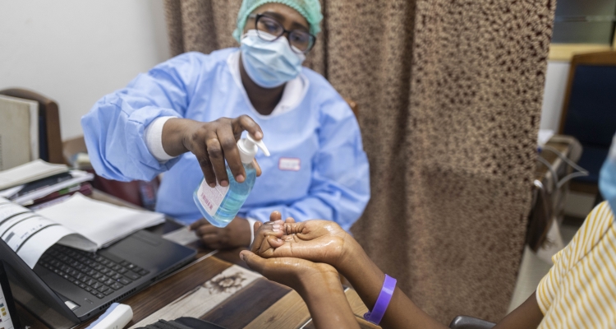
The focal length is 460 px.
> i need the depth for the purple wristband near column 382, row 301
61.1 centimeters
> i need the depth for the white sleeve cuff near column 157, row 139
70.2 centimeters
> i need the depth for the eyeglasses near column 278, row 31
92.2 centimeters
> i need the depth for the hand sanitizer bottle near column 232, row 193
62.7 centimeters
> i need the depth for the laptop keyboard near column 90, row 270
72.6 centimeters
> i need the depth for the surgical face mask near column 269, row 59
90.4 centimeters
